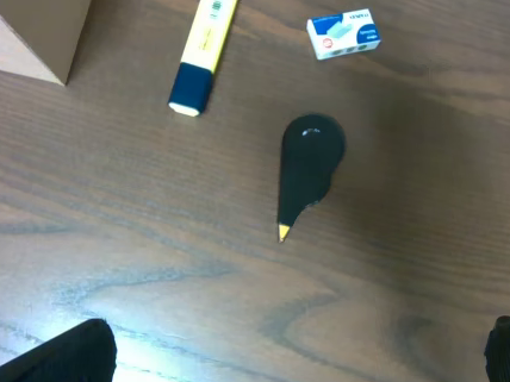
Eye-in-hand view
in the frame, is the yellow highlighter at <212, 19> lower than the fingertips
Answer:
No
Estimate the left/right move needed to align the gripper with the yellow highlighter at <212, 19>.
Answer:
Left: 64 mm
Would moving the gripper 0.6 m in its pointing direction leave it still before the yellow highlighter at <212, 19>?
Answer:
No
